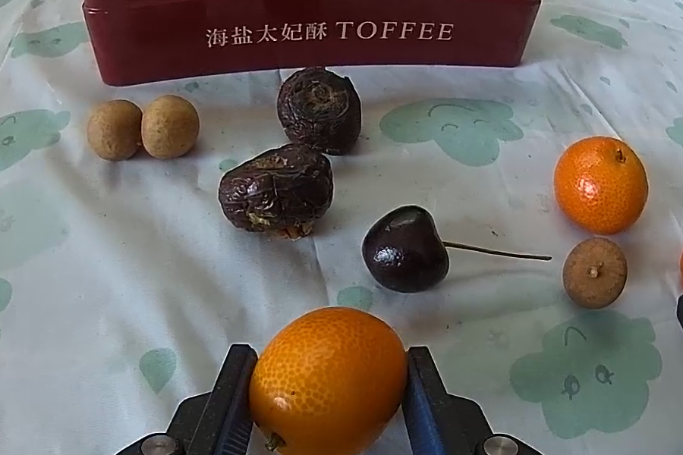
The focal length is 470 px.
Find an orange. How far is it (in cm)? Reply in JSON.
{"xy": [326, 385], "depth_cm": 9.7}
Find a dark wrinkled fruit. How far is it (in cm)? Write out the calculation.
Location: (318, 101)
Edge pixels: (278, 95), (360, 121)
Size in pixels = sqrt((360 - 278)**2 + (121 - 95)**2) = 86 px
Actual size ~ 3.4 cm
Distance from the camera = focal length * actual size / size in pixels = 470 * 3.4 / 86 = 18.6 cm
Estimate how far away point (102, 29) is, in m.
0.184
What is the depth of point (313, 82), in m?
0.177
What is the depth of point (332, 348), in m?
0.101
